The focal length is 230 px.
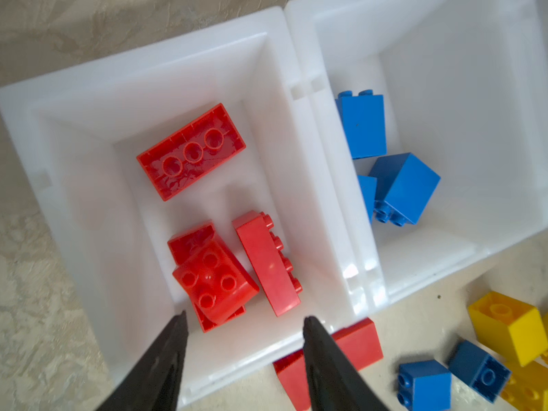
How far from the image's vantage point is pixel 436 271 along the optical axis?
17.5 cm

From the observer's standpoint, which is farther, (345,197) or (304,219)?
(304,219)

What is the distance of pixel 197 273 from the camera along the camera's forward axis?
5.14 inches

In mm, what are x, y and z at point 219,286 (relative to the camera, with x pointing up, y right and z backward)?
(-44, -33, -135)

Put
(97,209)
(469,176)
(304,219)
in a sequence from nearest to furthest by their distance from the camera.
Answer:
(97,209) → (304,219) → (469,176)

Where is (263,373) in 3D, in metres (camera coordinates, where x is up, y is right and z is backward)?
(-0.130, -0.010, -0.196)

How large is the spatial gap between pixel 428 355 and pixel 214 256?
0.756 feet

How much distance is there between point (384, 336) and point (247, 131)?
0.682ft

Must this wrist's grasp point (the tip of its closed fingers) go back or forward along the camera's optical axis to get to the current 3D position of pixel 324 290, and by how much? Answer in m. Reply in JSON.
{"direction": "forward", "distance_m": 0.047}

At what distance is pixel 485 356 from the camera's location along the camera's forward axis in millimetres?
224

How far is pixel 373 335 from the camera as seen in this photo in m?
0.201

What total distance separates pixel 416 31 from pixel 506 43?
2.11 inches

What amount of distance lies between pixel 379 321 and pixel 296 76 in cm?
20.9

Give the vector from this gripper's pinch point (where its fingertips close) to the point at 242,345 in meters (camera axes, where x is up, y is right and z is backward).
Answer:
(-0.036, -0.009, -0.056)

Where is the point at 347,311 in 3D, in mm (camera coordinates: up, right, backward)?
(-50, 36, -122)

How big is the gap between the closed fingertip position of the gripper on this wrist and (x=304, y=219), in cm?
6.4

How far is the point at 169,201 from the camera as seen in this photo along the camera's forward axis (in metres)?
0.163

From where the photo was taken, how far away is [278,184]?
6.24 inches

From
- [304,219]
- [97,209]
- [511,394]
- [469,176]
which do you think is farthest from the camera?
[511,394]

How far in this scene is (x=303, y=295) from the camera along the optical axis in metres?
0.172

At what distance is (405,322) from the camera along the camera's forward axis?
22.9 centimetres

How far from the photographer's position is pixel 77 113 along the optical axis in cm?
9.4

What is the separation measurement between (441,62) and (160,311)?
0.235 m

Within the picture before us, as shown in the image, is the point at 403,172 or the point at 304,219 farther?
the point at 403,172

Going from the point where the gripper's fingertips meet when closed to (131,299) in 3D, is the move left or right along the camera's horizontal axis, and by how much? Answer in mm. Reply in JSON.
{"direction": "left", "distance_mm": 59}

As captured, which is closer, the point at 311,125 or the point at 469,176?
the point at 311,125

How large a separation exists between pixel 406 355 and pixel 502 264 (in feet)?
0.413
